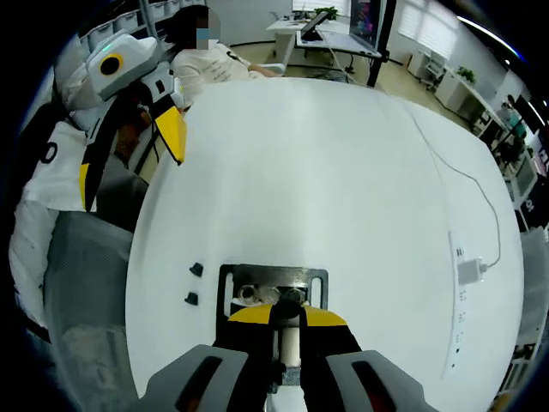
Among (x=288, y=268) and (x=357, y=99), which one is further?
(x=357, y=99)

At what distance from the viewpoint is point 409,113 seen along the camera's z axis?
35.9cm

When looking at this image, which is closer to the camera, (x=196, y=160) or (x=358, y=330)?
(x=358, y=330)

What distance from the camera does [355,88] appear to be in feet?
1.272

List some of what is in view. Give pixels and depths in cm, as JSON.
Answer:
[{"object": "vials", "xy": [250, 294], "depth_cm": 16.6}]

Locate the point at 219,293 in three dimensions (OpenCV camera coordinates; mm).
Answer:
(-79, 94, 203)

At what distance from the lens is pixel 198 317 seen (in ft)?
0.638

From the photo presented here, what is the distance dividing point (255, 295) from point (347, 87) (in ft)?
1.751

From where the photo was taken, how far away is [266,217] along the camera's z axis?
246 millimetres

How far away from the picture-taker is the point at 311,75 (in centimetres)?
174.6

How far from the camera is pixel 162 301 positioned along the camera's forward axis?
7.82 inches

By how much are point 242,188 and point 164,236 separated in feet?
0.470

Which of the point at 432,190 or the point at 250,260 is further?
the point at 432,190

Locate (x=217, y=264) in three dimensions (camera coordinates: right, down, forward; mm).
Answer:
(-85, 60, 221)

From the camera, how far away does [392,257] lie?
22.2cm

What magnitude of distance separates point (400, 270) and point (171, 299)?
12.85 inches

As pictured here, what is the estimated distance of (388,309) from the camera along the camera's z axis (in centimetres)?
19.5

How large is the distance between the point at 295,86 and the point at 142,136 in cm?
150.6
